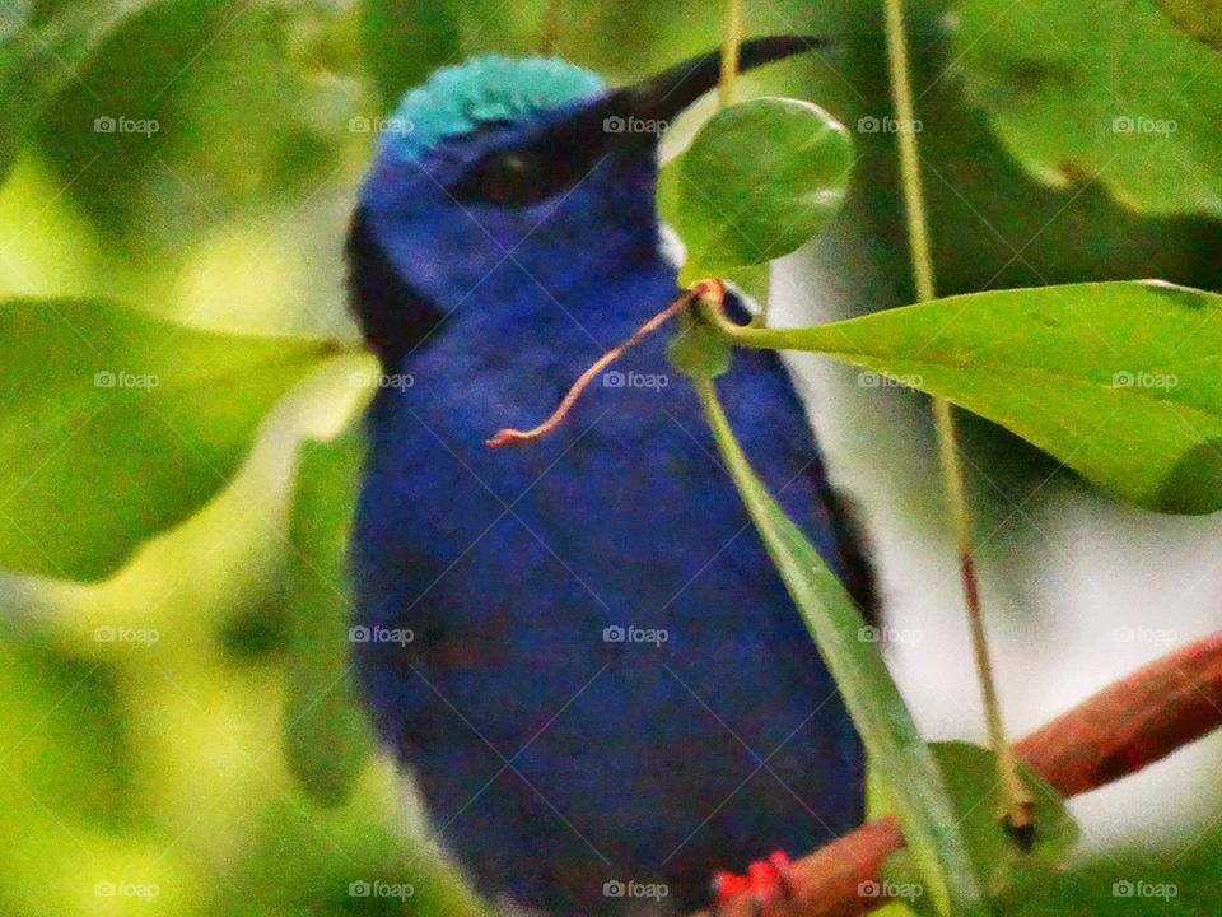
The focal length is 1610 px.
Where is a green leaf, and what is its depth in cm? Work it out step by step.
Location: (325, 624)
Edges: (322, 803), (325, 443)
Apparent span = √((325 − 322)² + (803 − 443)²) = 360 px
Real span ≈ 3.0 cm
Distance = focal length × real span / apparent span = 1610 × 3.0 / 360 = 13.4 cm
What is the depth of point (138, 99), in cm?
13.9
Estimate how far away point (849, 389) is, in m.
0.134
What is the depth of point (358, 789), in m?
0.134
